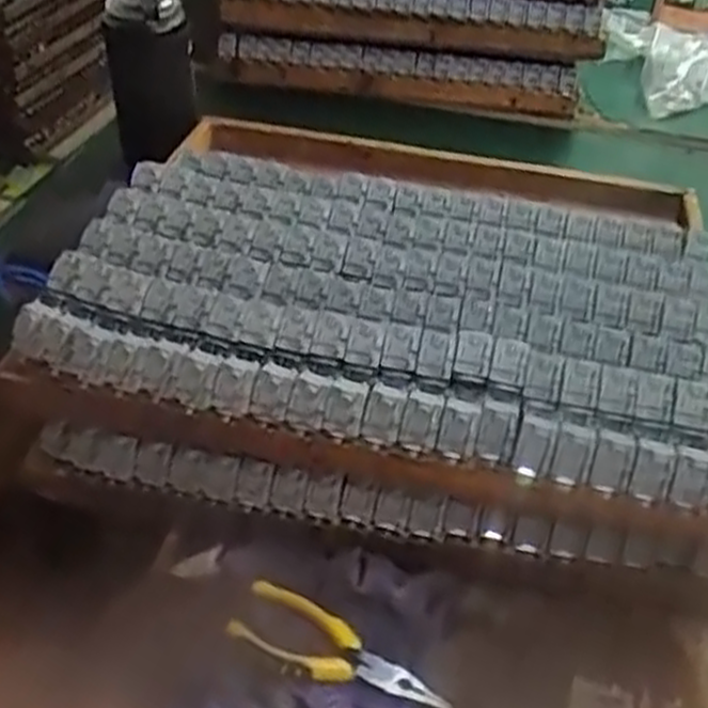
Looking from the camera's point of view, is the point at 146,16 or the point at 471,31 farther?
the point at 471,31

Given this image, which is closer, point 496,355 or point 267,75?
point 496,355

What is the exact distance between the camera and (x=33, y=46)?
7.255 ft

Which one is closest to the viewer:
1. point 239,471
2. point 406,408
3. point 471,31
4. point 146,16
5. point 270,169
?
point 406,408

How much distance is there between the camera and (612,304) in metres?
0.608

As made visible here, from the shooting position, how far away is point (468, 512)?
0.574 metres

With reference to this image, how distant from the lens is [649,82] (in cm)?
120.6

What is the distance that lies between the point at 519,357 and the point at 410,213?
0.187m

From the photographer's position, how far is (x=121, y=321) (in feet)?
1.894

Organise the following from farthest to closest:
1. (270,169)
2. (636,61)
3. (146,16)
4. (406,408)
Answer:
(636,61), (146,16), (270,169), (406,408)

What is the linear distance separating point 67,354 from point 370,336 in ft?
0.640

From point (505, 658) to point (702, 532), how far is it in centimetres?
15.3

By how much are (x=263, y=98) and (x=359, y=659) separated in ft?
2.697

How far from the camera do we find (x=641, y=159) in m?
1.077

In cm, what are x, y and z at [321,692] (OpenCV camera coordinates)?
(-1.9, 20.7, 54.1)

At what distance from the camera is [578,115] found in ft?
3.632

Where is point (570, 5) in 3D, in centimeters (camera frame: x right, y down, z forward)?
(26.7, -42.9, 100.5)

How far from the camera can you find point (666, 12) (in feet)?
4.566

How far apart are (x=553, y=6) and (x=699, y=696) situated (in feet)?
2.604

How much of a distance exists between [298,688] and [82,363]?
244 mm

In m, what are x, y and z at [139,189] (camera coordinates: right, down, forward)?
(-0.171, -0.132, 0.680)

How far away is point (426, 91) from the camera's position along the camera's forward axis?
1120 mm
